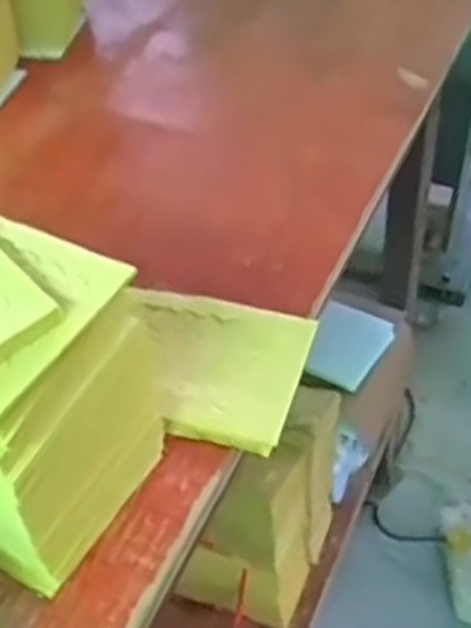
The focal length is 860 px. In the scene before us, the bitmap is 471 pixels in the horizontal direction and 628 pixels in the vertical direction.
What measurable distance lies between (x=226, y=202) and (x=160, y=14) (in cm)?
38.0

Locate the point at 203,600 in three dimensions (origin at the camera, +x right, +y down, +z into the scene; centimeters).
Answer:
(-3.8, 34.4, 103.9)

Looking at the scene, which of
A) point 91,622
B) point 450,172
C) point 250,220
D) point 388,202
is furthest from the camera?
point 450,172

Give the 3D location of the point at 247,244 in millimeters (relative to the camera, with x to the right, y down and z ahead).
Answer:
(10, -57, 715)

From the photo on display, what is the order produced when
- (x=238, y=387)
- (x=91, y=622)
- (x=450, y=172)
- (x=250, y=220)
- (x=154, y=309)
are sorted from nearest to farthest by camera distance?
(x=91, y=622) < (x=238, y=387) < (x=154, y=309) < (x=250, y=220) < (x=450, y=172)

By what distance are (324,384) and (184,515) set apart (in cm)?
50.5

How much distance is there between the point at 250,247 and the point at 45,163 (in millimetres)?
278

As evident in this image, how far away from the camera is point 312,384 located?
101.0 centimetres

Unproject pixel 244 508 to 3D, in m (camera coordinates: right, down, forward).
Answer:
(0.009, 0.202, 0.899)

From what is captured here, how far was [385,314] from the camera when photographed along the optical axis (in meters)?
1.128

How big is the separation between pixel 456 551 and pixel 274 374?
987mm

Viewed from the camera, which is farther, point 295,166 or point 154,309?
point 295,166

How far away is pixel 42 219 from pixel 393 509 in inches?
37.84

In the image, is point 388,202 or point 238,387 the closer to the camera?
point 238,387

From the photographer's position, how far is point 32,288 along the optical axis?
17.22 inches

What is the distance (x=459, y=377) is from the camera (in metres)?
1.805

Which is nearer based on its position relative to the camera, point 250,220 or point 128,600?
point 128,600

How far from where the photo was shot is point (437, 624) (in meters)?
1.392

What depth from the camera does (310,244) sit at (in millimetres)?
703

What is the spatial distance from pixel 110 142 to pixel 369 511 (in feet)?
3.040

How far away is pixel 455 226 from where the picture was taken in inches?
67.77

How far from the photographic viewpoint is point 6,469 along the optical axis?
41.5 centimetres

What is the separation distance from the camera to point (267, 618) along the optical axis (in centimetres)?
101.2
